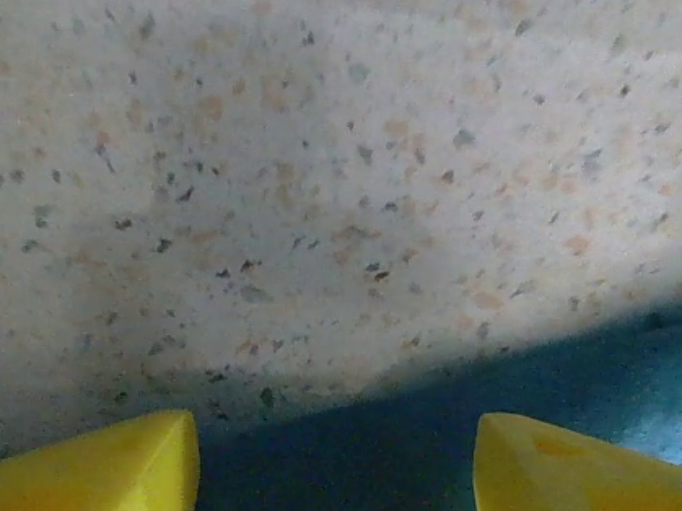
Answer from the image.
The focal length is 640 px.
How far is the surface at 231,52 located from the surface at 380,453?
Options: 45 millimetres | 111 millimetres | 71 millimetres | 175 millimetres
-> 71 millimetres
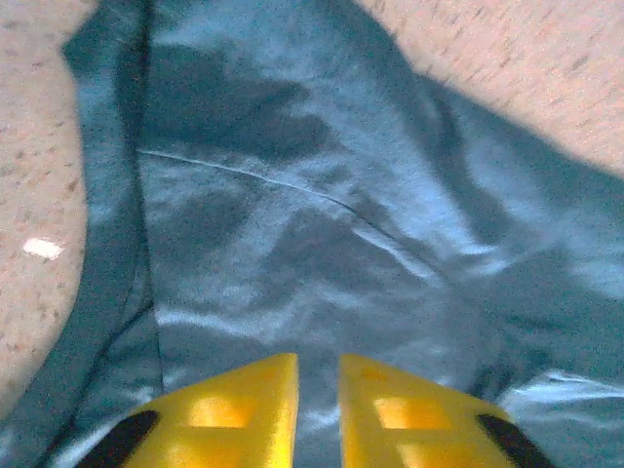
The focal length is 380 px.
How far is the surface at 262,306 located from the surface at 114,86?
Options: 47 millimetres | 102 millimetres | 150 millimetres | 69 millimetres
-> 102 millimetres
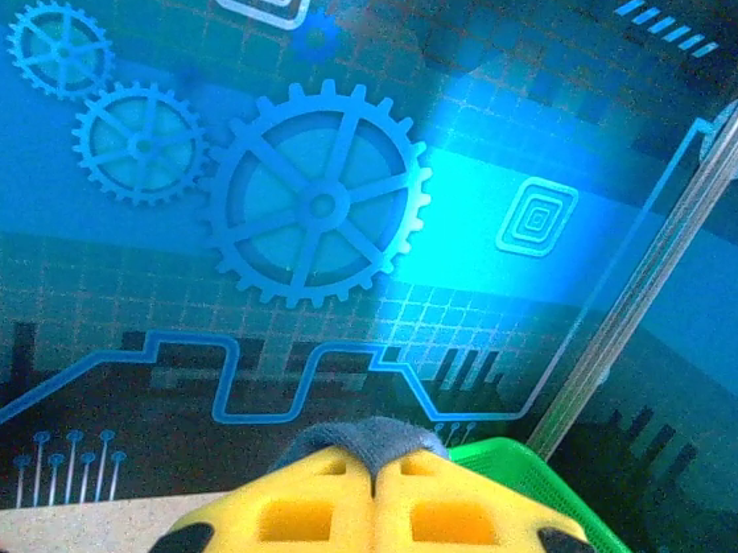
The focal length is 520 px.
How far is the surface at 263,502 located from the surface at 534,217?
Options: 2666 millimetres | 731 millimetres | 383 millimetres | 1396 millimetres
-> 731 millimetres
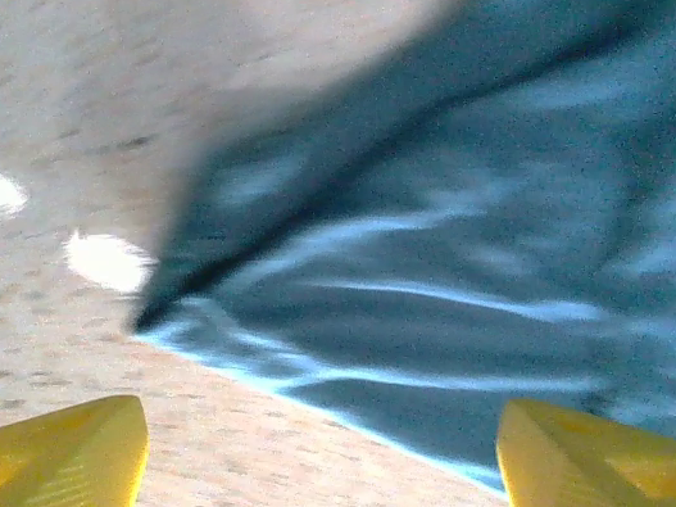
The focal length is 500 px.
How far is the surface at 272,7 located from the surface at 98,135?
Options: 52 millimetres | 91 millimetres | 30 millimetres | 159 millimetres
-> 52 millimetres
